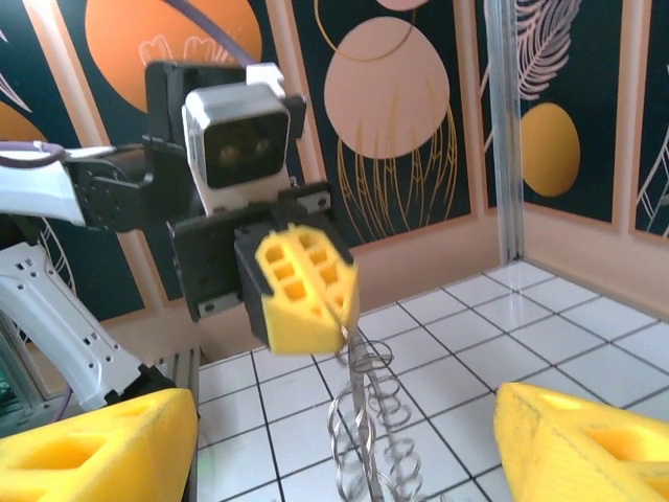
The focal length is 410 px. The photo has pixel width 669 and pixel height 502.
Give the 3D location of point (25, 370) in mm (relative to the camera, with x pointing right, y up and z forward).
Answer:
(-542, -202, 718)

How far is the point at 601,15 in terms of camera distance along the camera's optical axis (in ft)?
2.045

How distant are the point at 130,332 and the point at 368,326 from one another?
17.73 inches

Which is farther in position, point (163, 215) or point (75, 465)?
point (163, 215)

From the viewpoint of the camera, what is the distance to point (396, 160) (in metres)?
0.833

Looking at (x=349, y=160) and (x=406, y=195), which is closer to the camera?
(x=349, y=160)

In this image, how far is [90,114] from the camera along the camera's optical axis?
654 mm

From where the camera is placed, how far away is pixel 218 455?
547 millimetres

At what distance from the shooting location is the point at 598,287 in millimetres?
752

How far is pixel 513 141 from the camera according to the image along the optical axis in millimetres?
864

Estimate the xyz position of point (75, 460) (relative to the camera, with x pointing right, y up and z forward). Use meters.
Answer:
(-0.046, -0.036, 0.072)

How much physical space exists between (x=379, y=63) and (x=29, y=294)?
0.662 metres

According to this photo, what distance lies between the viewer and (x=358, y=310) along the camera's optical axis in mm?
201

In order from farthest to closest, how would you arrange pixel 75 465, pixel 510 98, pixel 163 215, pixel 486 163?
pixel 486 163 → pixel 510 98 → pixel 163 215 → pixel 75 465

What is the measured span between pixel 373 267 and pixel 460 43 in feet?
1.555

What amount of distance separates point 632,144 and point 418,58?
39.5 centimetres

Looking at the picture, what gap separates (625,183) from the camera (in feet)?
2.181

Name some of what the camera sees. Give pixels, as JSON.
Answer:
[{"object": "keyring", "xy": [362, 420]}]
